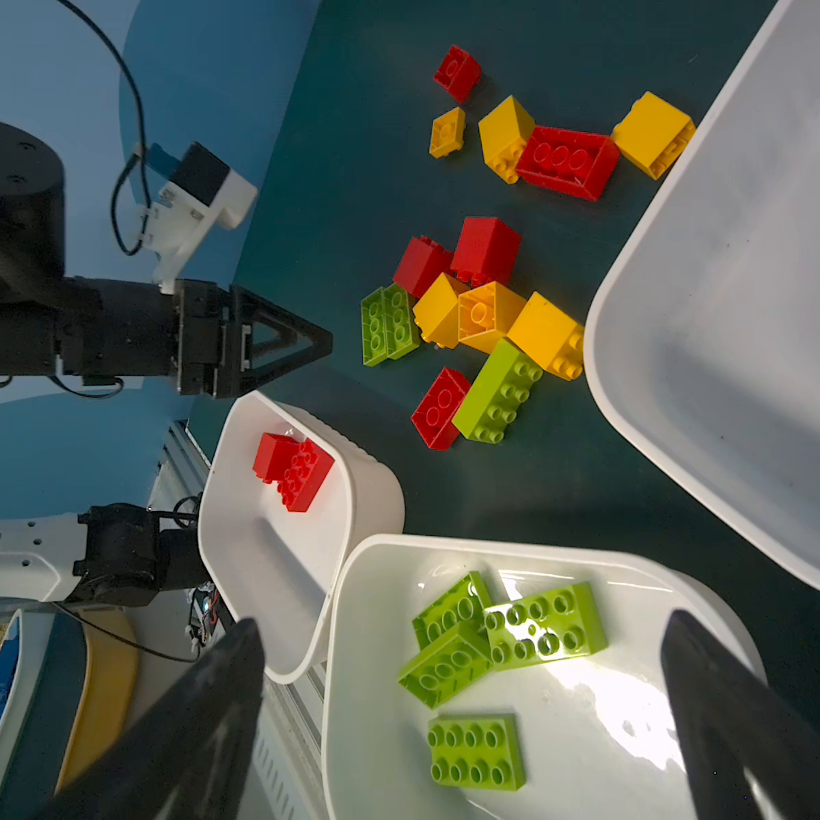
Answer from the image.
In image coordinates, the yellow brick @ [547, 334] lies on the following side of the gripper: right.
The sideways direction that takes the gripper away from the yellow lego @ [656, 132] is left.
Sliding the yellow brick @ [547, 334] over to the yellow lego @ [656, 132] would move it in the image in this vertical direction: up.
